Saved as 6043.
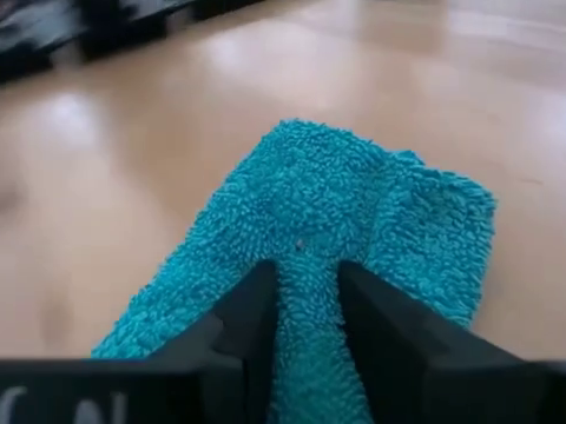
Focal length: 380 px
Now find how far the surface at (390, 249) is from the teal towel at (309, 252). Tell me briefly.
I'd say 1.0 inches.
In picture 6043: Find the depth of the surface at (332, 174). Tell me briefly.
I'd estimate 5.2 inches.
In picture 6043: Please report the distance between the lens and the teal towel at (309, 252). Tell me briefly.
I'd estimate 4.6 inches.
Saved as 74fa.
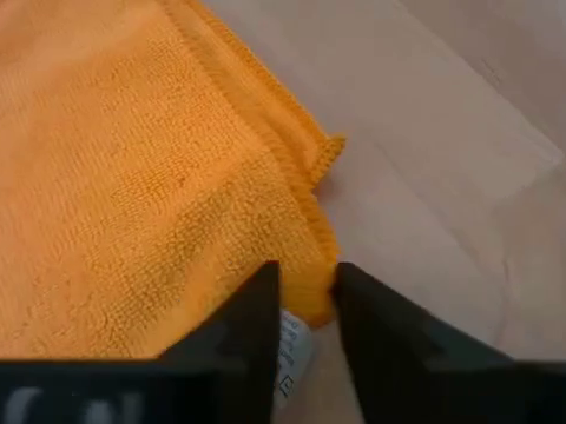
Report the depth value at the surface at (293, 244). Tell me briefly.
Maybe 4.5 inches.
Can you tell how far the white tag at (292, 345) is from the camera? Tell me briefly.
Around 4.0 inches.
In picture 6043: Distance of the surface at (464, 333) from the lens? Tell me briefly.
2.5 inches from the camera.
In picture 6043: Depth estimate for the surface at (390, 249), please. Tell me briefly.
Roughly 4.5 inches from the viewpoint.
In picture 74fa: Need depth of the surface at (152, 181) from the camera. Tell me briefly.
Depth: 5.3 inches.
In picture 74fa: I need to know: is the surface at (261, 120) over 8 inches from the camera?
no
